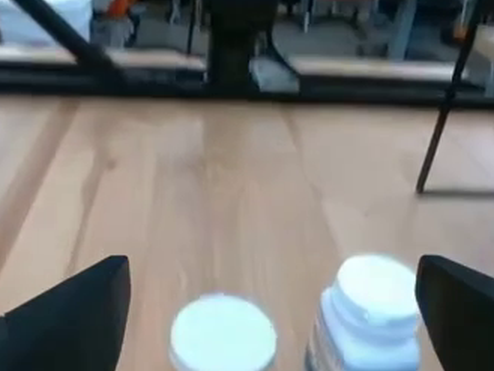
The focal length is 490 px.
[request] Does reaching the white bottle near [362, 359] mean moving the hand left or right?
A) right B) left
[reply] A
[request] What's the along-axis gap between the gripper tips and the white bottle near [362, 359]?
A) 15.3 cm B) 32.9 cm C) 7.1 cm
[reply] C
